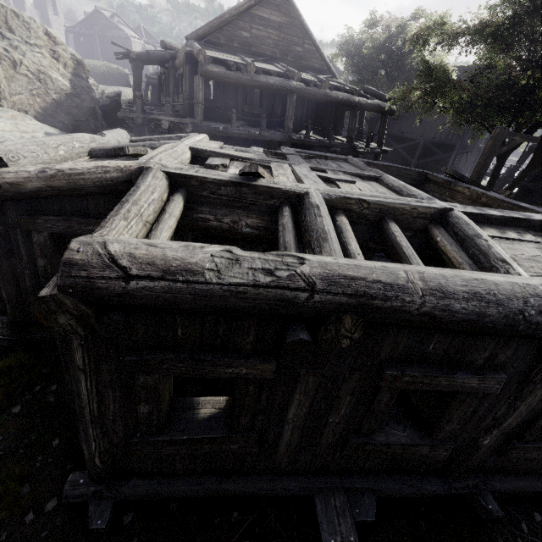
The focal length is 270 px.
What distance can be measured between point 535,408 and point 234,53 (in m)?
16.7

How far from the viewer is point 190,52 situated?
11430mm

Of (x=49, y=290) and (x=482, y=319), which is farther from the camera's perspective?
(x=482, y=319)

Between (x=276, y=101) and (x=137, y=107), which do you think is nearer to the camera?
(x=137, y=107)

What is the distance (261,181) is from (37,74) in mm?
16865

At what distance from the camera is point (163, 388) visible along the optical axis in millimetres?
2580

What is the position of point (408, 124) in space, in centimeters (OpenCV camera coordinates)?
(1387, -1481, 2731)

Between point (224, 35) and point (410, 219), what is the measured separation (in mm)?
14547

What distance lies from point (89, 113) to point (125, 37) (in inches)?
1694

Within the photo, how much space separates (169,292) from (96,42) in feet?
204

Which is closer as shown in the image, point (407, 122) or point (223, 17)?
point (223, 17)

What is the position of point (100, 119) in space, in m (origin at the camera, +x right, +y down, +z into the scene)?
(-10.90, -9.66, 17.31)

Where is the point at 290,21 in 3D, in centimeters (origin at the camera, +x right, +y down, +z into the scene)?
(97, -1272, 1382)

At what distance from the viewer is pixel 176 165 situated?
384 centimetres

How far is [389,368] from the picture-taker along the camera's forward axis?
2.60m

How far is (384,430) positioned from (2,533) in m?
4.36

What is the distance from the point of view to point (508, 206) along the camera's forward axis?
5.59 metres

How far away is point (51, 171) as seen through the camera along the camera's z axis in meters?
3.65

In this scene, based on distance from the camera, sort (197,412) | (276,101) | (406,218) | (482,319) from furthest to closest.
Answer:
(276,101) > (406,218) > (197,412) > (482,319)

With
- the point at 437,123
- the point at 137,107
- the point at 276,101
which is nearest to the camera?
the point at 137,107

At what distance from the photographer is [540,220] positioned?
4.30m

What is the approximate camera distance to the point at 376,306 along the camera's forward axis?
2184 millimetres

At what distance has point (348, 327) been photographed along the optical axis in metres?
2.27
